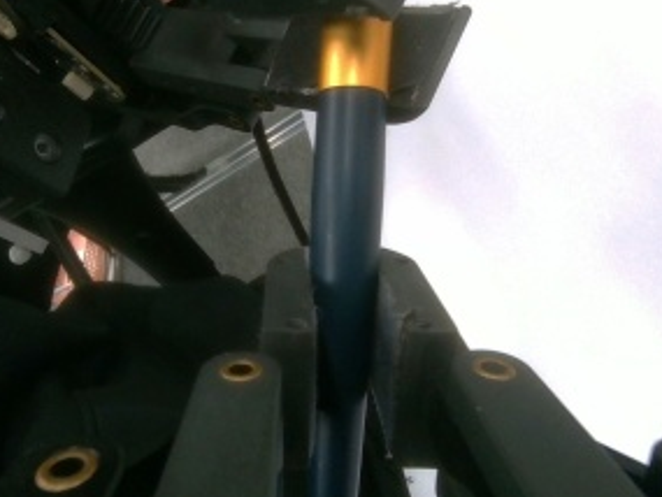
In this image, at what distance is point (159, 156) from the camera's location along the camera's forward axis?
1654 mm

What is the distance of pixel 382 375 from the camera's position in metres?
0.086

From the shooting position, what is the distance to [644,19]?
0.292 m

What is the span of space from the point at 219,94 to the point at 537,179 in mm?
191

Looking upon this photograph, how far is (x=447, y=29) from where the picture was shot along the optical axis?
8.5cm

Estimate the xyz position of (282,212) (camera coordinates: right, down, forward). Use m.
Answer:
(-0.126, -0.091, 1.284)

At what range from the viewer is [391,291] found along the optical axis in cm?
8.6

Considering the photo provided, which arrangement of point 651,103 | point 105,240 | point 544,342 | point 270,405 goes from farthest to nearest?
point 105,240, point 651,103, point 544,342, point 270,405

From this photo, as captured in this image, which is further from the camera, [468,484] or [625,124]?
[625,124]

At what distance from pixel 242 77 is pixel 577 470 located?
112 mm

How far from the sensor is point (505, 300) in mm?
254

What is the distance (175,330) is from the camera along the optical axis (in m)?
0.372

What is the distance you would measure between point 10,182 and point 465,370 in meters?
0.139

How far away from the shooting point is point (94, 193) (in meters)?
0.423

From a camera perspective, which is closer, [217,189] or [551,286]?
[551,286]

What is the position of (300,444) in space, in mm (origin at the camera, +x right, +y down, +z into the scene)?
(-5, 30, 78)

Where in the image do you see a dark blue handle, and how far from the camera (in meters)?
(344,173), 0.087 meters

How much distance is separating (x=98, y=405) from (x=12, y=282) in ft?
0.478
